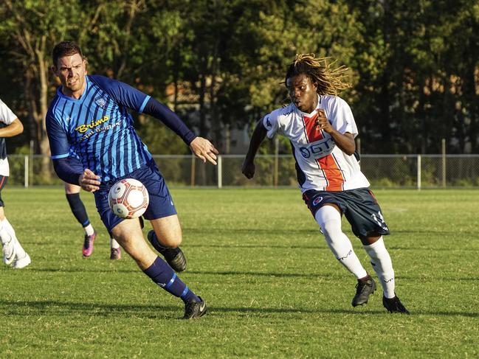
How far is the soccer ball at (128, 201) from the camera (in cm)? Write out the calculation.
Edge pixels: (107, 198), (149, 198)
Actual size: about 28.9 cm
Size in pixels = 149 - 107 = 42 px
Focal length: about 1840 px
Distance = focal length * actual size / size in pixels = 1840 * 28.9 / 42 = 1266.1 cm
